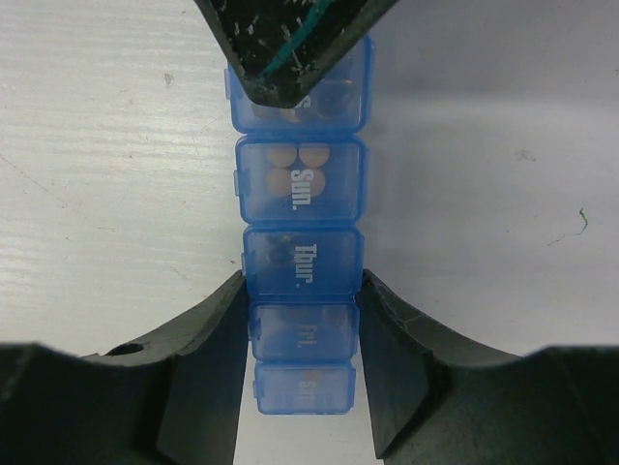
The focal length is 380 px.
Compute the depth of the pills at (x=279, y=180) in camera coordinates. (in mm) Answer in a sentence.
The depth of the pills at (x=279, y=180) is 114 millimetres.
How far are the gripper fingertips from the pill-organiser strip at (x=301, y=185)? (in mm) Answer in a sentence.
From the end effector fingertips to the pill-organiser strip at (x=301, y=185) it is 47 millimetres.
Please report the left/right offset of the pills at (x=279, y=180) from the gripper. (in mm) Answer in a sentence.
Measured left/right from the fingertips, the pills at (x=279, y=180) sits 7 millimetres to the left.
